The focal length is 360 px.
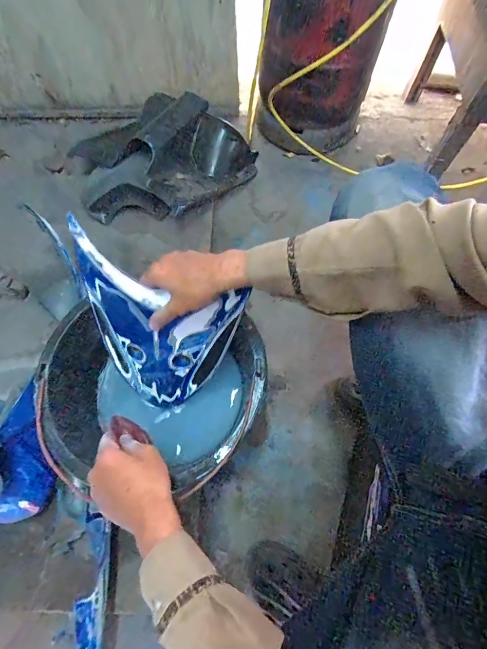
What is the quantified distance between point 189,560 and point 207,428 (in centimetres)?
40.0

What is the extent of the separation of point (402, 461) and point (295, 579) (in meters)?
0.328

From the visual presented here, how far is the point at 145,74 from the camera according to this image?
1100 mm

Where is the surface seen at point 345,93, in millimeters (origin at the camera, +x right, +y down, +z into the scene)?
(256, -581, 914)

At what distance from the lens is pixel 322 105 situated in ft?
3.125

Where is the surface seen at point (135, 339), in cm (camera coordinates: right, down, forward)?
(-16.5, 2.3, 55.3)

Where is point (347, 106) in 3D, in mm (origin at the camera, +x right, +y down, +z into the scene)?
(273, -572, 956)

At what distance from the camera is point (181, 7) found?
0.942 meters

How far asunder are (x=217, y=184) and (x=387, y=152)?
0.501 metres

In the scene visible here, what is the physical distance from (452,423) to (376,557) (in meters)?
0.166

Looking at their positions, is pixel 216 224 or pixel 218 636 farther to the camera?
pixel 216 224

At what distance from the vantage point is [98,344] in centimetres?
59.8

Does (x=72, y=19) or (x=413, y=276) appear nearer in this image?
(x=413, y=276)

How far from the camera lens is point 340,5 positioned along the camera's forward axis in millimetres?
988

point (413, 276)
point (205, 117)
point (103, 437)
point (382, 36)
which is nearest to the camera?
point (413, 276)

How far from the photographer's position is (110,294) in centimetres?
52.5

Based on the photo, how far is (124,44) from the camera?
3.482 ft

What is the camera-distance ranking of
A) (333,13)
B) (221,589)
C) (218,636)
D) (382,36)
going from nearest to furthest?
(218,636)
(221,589)
(382,36)
(333,13)

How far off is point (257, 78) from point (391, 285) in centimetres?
80.7

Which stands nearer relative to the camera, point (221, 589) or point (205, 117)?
point (221, 589)

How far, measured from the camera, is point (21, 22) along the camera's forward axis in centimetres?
96.9

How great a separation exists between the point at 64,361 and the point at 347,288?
426mm

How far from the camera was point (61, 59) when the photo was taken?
3.446 ft
